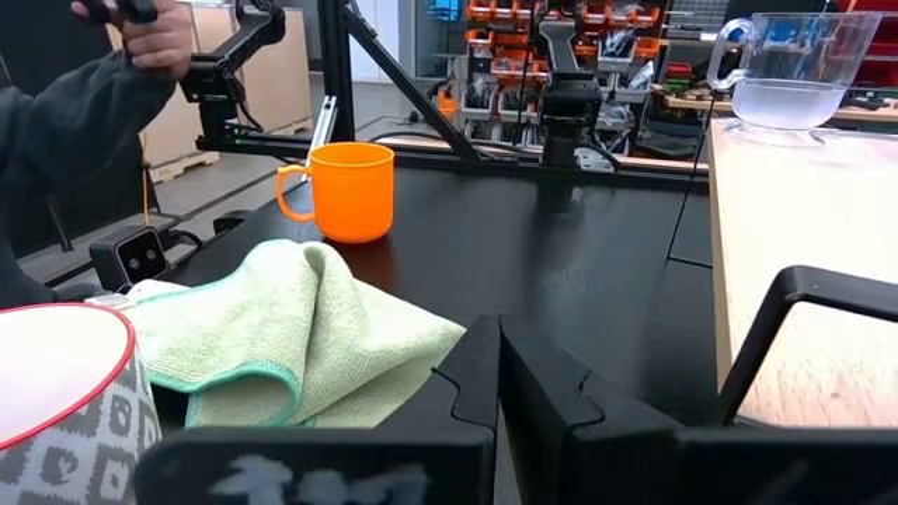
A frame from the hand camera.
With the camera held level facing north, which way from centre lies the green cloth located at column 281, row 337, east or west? west
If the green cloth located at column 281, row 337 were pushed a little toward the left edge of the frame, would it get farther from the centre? yes
